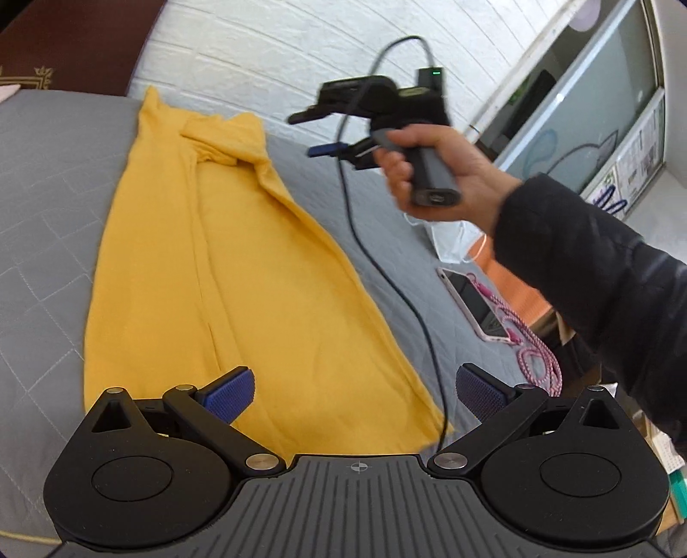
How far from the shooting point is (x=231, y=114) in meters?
0.525

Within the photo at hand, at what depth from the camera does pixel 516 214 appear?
239 millimetres

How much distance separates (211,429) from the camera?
7.1cm

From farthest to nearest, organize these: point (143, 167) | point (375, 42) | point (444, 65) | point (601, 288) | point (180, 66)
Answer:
point (444, 65) > point (375, 42) > point (180, 66) > point (143, 167) > point (601, 288)

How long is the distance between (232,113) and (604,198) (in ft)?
5.787

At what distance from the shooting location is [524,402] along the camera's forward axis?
82mm

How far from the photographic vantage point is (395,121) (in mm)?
307

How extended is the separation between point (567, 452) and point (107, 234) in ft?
0.977

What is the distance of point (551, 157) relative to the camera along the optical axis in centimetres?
96.8

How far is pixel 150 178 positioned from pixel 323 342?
0.802 ft

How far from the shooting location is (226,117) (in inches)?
20.68

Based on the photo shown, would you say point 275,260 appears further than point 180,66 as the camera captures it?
No

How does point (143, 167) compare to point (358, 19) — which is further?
point (358, 19)

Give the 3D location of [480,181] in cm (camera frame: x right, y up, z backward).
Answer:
(11.2, 9.9, -26.4)

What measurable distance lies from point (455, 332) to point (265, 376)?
27.2 cm

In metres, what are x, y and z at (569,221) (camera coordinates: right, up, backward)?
(0.170, 0.055, -0.211)

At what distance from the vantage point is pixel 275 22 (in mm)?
410

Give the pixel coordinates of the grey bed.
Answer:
(52, 180)
